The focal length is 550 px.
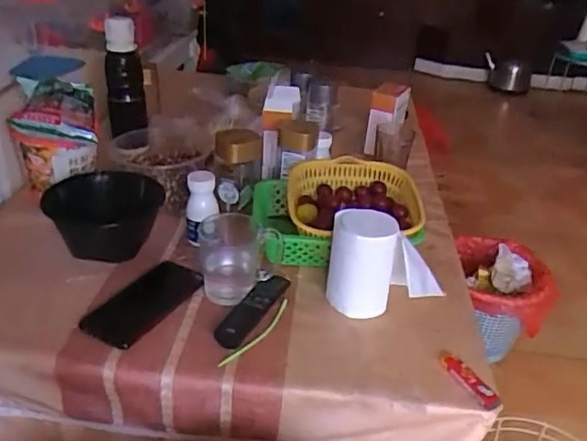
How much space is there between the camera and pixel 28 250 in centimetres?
80.3

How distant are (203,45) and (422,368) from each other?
1878mm

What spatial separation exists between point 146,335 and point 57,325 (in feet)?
0.379

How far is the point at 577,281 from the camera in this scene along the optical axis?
136.2cm

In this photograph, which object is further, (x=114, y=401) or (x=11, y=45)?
(x=11, y=45)

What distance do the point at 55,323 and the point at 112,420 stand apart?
0.138 meters

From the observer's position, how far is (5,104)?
3.222 feet

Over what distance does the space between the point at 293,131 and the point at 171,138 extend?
0.300 metres

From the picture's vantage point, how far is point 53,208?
2.475 ft

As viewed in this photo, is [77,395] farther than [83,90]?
No

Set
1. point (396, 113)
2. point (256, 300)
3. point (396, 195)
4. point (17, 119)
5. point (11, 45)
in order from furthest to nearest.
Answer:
point (11, 45)
point (396, 113)
point (396, 195)
point (17, 119)
point (256, 300)

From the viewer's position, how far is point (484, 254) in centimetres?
127.4

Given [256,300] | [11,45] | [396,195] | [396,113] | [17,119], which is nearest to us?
[256,300]

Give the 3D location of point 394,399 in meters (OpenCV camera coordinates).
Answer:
(0.111, 0.196, 0.599)

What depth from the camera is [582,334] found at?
4.233ft

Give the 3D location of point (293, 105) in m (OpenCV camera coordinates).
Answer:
(0.000, -0.216, 1.029)

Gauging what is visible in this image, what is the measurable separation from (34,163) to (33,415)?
0.403m

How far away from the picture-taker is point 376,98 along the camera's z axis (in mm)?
1265

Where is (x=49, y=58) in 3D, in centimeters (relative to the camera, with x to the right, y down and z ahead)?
(-57.8, -38.4, 130.4)

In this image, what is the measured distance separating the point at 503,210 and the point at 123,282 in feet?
4.384

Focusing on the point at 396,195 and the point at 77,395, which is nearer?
the point at 77,395

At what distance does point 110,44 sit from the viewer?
994mm

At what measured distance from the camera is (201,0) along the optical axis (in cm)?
208.6
